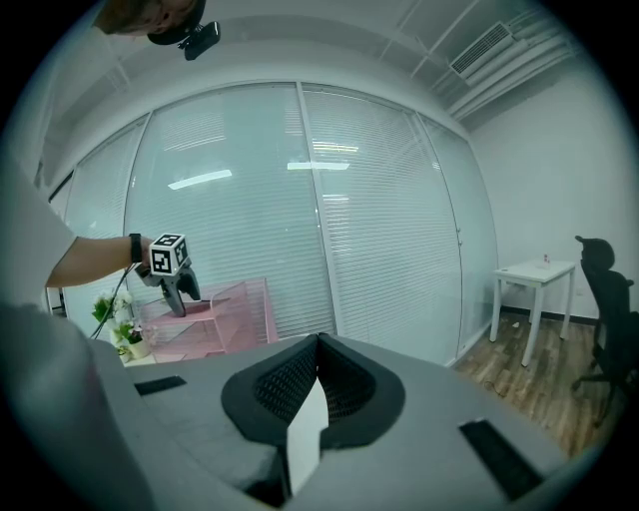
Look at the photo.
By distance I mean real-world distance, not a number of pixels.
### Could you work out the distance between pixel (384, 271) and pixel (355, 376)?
Approx. 77.7 cm

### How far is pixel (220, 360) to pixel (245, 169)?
Approx. 81.5 cm

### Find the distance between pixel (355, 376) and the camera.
Approx. 6.5 cm

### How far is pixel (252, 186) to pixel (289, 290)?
Approx. 52.1 cm

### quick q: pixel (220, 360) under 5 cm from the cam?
Nope

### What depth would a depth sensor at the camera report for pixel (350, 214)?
Approx. 74.4 cm

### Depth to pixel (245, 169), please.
Approx. 63.9 cm

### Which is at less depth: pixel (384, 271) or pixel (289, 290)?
Pixel (289, 290)

